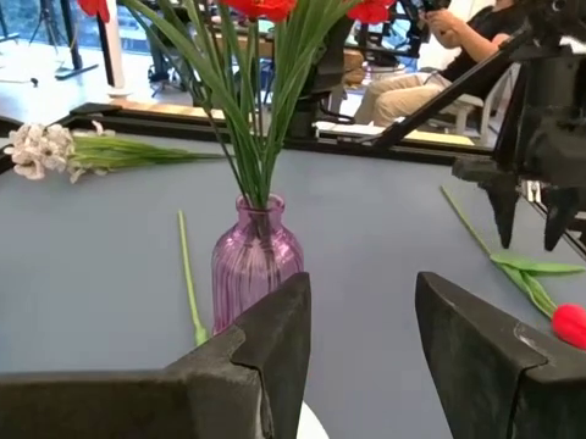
Prompt: In this picture, how far from the camera is the spot at (x=298, y=256) (feet)? Answer in a sentence.
Response: It's about 0.9 feet away.

Prompt: Which one is deeper in the image, the spot at (x=412, y=101) or the spot at (x=26, y=100)? Answer in a sentence.
Response: I think the spot at (x=26, y=100).

Prompt: Find the distance between the spot at (x=441, y=76) and the camera. Give it in feet. Tell me briefly.
Response: 7.6 feet or so.

Prompt: Given the spot at (x=565, y=287) and the spot at (x=26, y=76), return the one farther from the camera. Answer in a sentence.
Response: My answer is the spot at (x=26, y=76).

Prompt: Find out if the spot at (x=99, y=82) is farther than 20 feet from the camera
Answer yes or no.
Response: no

Prompt: Give me the direct distance from the spot at (x=99, y=82) to the spot at (x=412, y=101). Give it in feet. Answer in a sentence.
Response: That's roughly 10.0 feet.

